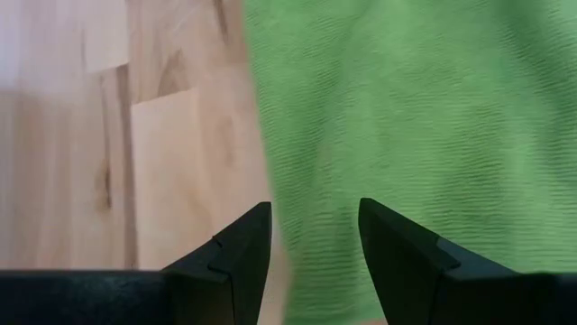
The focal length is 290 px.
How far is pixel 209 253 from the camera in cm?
6.6

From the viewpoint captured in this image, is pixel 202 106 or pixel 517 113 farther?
pixel 202 106

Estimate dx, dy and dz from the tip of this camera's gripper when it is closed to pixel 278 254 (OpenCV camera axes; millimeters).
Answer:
(-17, 26, 39)

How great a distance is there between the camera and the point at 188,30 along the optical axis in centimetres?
19.2

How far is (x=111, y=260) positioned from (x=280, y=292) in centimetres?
10.0

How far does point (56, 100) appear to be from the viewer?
19.7cm

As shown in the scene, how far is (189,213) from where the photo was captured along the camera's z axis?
0.164 metres

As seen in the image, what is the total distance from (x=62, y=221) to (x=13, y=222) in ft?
0.114

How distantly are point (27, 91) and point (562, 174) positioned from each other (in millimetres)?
312

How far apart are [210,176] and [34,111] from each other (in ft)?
0.459

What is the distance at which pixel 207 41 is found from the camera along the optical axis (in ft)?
0.616

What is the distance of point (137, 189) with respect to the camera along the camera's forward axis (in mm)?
172

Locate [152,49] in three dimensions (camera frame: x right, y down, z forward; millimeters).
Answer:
(-92, -78, 193)

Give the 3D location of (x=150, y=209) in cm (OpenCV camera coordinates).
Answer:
(-8.1, 2.6, 16.8)

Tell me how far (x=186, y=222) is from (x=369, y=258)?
10.8cm

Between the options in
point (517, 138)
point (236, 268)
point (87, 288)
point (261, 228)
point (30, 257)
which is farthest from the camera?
point (30, 257)

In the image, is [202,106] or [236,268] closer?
[236,268]

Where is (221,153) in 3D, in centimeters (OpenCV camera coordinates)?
(-4.0, -0.7, 16.9)

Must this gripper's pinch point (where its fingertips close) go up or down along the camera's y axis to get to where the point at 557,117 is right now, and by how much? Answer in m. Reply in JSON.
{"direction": "up", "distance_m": 0.039}

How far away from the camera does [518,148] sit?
0.400 ft

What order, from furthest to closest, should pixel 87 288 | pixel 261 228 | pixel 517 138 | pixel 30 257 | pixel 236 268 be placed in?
pixel 30 257 > pixel 517 138 > pixel 261 228 > pixel 236 268 > pixel 87 288

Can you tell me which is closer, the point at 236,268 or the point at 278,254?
the point at 236,268

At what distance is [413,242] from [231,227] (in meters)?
0.047

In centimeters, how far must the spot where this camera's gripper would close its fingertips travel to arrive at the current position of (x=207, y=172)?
8.3

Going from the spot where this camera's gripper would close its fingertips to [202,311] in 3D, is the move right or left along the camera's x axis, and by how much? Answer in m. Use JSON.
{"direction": "left", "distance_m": 0.023}

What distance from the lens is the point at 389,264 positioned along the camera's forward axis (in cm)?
8.2

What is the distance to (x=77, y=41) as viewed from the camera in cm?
20.6
